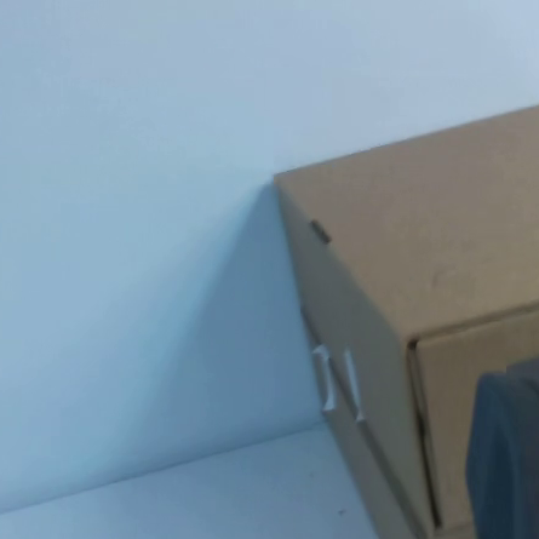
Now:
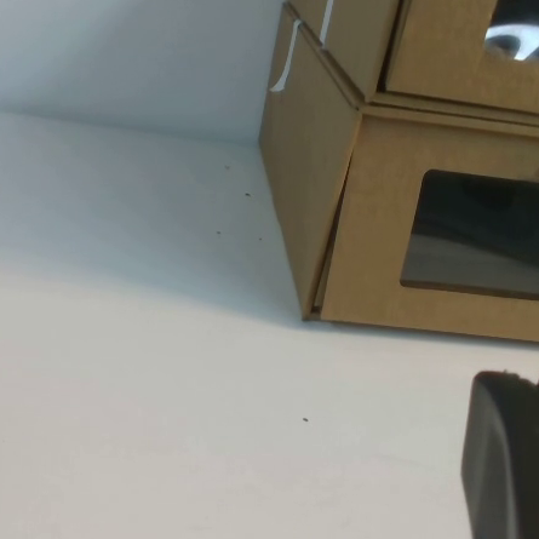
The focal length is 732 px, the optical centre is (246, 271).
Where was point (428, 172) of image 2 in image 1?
out of view
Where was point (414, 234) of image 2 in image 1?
out of view
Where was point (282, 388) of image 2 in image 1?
out of view
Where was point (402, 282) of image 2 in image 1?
out of view
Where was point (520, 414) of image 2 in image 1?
on the gripper
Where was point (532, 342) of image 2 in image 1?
out of view
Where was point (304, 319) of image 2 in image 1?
out of view
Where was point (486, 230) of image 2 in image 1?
out of view
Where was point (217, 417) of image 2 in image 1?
out of view
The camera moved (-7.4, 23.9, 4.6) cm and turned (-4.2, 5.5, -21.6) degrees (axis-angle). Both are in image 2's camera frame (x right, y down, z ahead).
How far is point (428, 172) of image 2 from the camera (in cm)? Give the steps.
In image 1: out of view, so can't triangulate
Depth ≈ 41.9 cm
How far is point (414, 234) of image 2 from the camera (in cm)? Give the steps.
In image 1: out of view, so can't triangulate
Depth ≈ 44.3 cm
